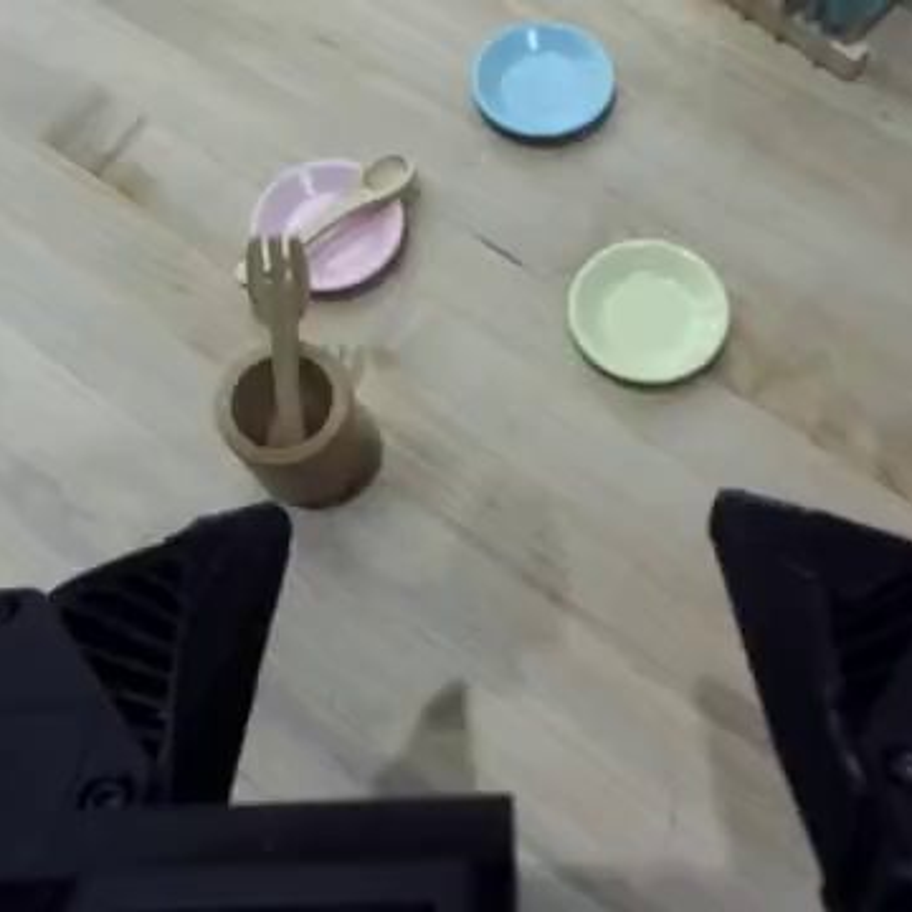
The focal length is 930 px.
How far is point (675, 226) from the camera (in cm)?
48.6
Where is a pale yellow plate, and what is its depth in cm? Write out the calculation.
Position in the image: (647, 312)
Edge pixels: (568, 312), (728, 312)
Apparent size = 728 − 568 = 160 px
Actual size ≈ 7.8 cm
Distance from the camera = focal length × actual size ÷ apparent size = 930 × 7.8 ÷ 160 = 45.3 cm
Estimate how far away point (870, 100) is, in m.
0.513
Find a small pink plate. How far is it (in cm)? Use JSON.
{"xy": [355, 254], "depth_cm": 47.8}
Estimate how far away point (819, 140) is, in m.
0.505
